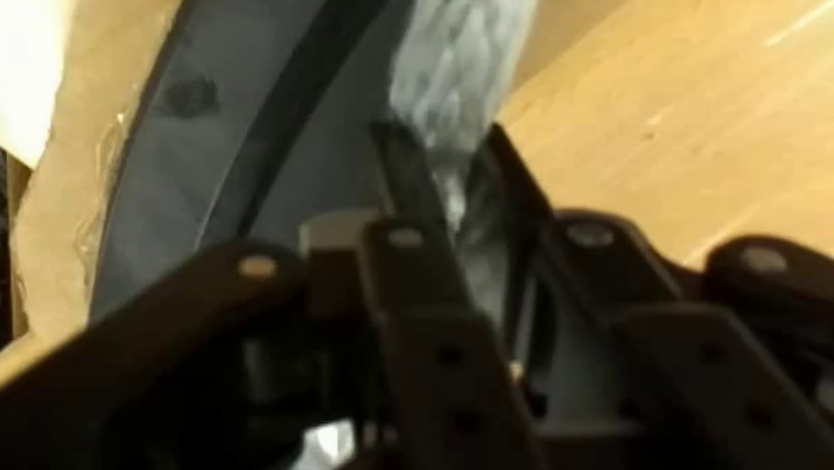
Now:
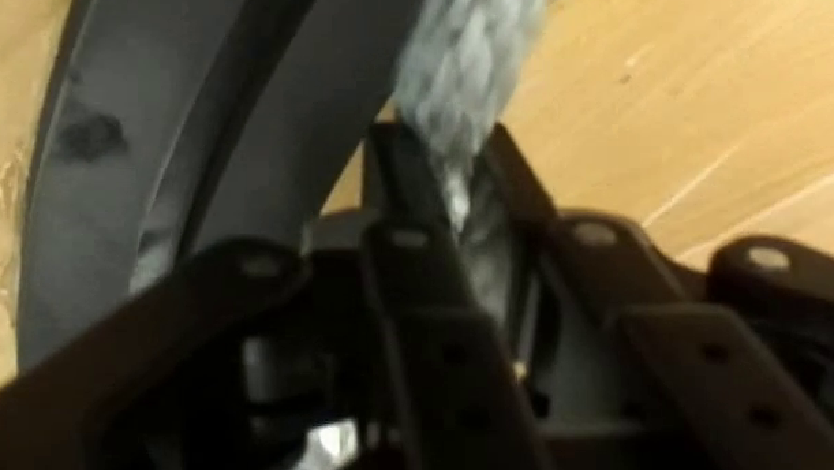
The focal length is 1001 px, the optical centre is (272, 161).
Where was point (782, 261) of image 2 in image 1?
on the gripper
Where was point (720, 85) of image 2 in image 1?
[735, 151]
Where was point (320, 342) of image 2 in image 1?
on the gripper
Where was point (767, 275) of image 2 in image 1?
on the gripper
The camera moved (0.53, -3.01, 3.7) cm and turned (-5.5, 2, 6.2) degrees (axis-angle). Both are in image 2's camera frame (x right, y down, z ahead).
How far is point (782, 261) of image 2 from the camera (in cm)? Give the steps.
In image 1: it moves with the camera, so can't triangulate
Depth ≈ 12.2 cm
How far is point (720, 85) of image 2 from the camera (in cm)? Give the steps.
In image 1: (735, 151)
Lens distortion: small
Corrected for the turn = (735, 151) rotated by (5.5, -2, -6.2) degrees = (688, 8)
Shift in y = 8 - 85 = -77 px
Pixels from centre = 8 - 161 = -153 px
Depth = (focal length × move down - pixels from centre × move ahead) / shift = (1001 × (-3.01) - (-153) × 3.7) / (-77) = (-3013.01 - (-566.1)) / (-77) = -2446.91 / (-77) = 31.8 cm
